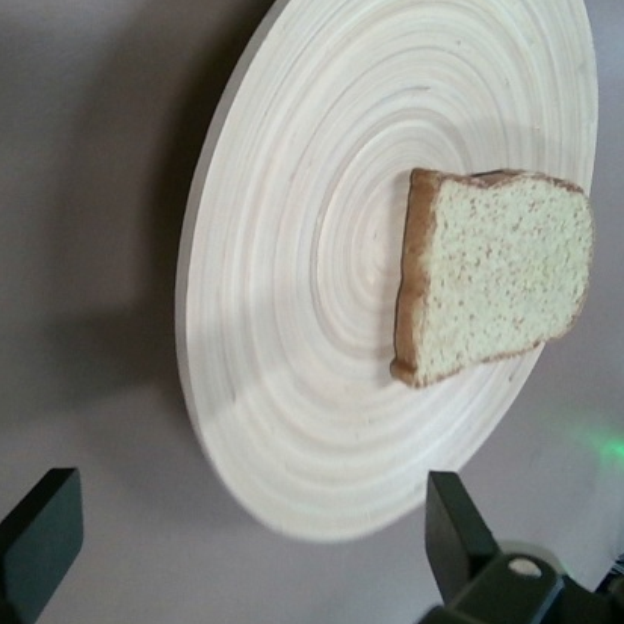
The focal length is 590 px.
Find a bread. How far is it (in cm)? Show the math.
Position in the image: (499, 244)
Edge pixels: (487, 360), (504, 171)
Span in pixels = sqrt((504 - 487)^2 + (360 - 171)^2) = 190 px
True span: about 11.0 cm
Depth = focal length * true span / span in pixels = 590 * 11.0 / 190 = 34.2 cm
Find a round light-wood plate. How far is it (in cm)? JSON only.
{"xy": [428, 44], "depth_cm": 26.6}
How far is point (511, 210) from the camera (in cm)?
32.8
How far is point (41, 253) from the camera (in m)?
0.192
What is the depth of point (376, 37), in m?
0.240
